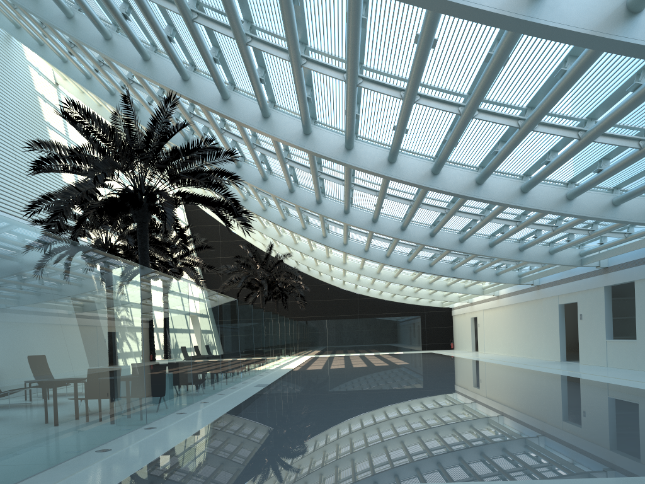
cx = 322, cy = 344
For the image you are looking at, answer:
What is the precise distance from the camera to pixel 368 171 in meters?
11.7

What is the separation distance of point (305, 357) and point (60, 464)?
33.6 meters

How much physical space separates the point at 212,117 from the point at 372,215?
19.9 ft

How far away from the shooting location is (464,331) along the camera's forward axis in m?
38.6

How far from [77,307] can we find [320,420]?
4.17 meters

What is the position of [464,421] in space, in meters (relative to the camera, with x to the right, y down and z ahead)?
(2.18, 1.18, 8.43)

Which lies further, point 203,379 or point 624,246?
point 624,246

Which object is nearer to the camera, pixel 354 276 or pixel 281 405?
pixel 281 405

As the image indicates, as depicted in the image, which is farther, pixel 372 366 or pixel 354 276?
pixel 354 276

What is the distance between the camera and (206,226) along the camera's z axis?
4294 cm

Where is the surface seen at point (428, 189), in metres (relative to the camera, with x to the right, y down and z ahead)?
(2.28, -3.33, 11.81)

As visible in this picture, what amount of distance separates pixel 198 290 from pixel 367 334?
29280mm

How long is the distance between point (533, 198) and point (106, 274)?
8.68m

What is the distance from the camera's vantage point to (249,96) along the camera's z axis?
38.9 ft

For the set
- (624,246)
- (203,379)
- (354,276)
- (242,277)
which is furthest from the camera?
(354,276)

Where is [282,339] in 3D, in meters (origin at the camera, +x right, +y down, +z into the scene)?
(-2.21, -0.23, 30.28)

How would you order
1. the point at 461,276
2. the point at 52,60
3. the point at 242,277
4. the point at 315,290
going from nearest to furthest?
the point at 52,60, the point at 461,276, the point at 242,277, the point at 315,290

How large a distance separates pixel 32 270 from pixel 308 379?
1272cm

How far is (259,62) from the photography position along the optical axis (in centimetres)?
1016

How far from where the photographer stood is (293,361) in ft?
106

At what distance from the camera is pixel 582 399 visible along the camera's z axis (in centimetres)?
1046

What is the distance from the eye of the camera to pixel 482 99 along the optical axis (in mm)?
8029

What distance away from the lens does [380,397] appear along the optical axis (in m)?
12.1
